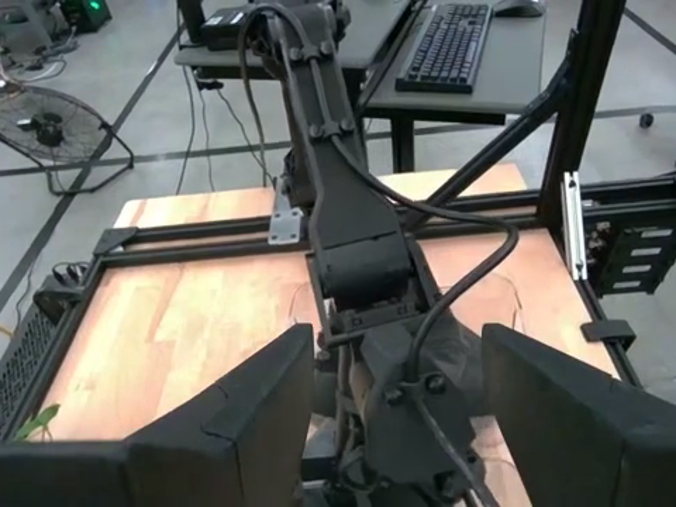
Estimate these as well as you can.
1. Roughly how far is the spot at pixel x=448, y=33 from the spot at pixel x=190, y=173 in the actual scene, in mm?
1783 millimetres
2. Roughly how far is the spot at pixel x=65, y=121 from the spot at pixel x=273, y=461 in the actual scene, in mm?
2774 millimetres
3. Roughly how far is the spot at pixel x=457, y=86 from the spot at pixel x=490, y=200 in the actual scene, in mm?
287 millimetres
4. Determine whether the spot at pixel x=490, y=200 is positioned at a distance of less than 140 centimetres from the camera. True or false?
True
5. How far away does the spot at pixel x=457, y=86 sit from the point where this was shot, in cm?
90.6 centimetres
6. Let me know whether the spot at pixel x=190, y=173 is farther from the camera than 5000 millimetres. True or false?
False
